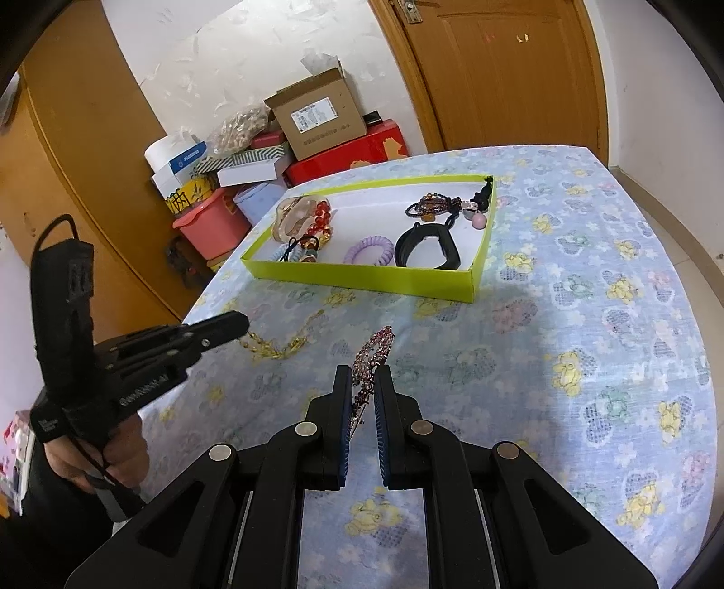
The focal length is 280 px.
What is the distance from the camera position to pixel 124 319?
61.2 cm

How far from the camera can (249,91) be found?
74.0 cm

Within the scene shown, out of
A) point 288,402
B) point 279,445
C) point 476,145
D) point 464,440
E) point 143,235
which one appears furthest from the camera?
point 476,145

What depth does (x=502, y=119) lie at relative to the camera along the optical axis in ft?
2.526

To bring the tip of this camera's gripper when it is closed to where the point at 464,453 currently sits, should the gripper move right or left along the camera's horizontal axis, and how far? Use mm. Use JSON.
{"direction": "right", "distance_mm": 30}

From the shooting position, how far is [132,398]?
0.096 m

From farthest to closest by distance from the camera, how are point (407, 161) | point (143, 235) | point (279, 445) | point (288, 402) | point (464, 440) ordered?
point (143, 235) > point (407, 161) > point (288, 402) > point (464, 440) > point (279, 445)

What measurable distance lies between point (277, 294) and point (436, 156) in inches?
13.00

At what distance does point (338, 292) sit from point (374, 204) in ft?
0.506

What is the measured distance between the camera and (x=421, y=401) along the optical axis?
0.163 m

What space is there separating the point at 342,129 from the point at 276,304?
712mm

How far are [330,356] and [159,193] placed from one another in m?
1.007

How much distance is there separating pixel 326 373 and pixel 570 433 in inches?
6.79

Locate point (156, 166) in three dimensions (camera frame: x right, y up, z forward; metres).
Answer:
(-0.726, 0.489, 0.698)

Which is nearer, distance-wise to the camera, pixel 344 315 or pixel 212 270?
pixel 344 315

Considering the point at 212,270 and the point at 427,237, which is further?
the point at 212,270

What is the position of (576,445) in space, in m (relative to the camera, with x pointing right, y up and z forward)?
(0.119, -0.078, 0.103)

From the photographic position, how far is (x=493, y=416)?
0.454 feet

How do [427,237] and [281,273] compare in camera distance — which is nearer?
[427,237]

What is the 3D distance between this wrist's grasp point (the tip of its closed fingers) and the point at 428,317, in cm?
9.3

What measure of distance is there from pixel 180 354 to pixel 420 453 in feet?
0.456

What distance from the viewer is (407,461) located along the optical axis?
2.71 inches

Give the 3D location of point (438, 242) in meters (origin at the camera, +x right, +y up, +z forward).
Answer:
(0.074, 0.058, 0.252)

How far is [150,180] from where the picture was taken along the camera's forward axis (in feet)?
2.389

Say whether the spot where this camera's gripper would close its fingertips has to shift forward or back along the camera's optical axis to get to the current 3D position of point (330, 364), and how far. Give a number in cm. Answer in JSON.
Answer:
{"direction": "forward", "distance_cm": 8.0}

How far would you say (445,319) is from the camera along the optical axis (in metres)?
0.197

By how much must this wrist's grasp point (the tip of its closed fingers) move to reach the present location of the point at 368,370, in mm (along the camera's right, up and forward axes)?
(3, 4, 2)
